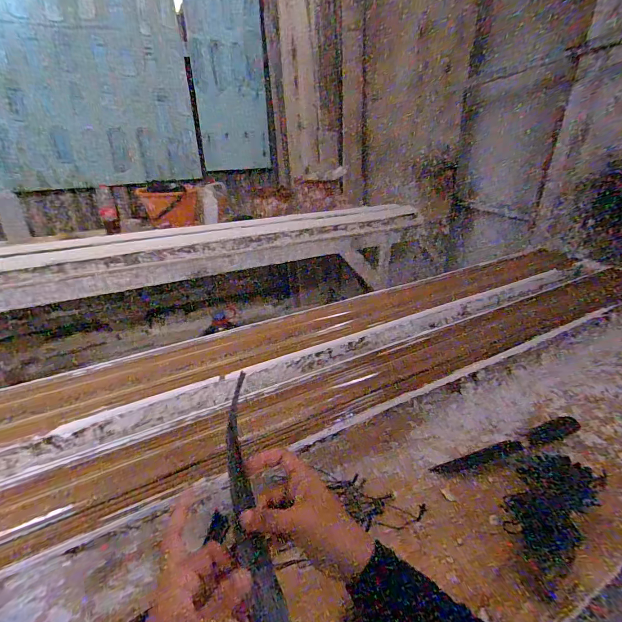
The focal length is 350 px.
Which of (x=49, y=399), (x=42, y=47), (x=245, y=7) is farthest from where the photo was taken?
(x=245, y=7)

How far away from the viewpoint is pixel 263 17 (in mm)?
2232

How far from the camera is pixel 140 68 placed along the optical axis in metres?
2.031

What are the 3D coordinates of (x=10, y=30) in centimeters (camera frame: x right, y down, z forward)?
(-145.2, -135.4, 171.0)

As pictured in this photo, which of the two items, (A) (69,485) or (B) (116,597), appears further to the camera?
(A) (69,485)

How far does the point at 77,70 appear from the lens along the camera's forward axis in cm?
191.2

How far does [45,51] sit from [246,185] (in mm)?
1208

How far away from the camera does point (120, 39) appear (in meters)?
1.932

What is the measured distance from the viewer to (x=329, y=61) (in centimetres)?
229.9

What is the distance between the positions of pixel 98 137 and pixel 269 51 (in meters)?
1.190

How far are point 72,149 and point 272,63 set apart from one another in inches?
52.53

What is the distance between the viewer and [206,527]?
16.47 inches

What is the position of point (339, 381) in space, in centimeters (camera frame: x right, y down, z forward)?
(5.0, 12.6, 62.8)

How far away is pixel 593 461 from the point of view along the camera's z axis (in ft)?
1.674

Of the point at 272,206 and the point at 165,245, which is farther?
the point at 272,206

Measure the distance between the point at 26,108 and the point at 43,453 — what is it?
213.3cm

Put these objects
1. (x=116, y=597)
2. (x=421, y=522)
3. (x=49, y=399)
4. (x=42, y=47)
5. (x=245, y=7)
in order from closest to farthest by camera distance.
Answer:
(x=116, y=597)
(x=421, y=522)
(x=49, y=399)
(x=42, y=47)
(x=245, y=7)

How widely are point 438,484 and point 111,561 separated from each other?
409 millimetres

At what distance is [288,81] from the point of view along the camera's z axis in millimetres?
2316

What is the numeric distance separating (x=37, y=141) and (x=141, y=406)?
2084 millimetres

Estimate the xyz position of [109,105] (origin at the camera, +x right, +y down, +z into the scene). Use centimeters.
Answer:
(-115.5, -117.9, 203.3)

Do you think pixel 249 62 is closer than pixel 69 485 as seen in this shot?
No

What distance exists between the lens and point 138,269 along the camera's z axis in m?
1.342
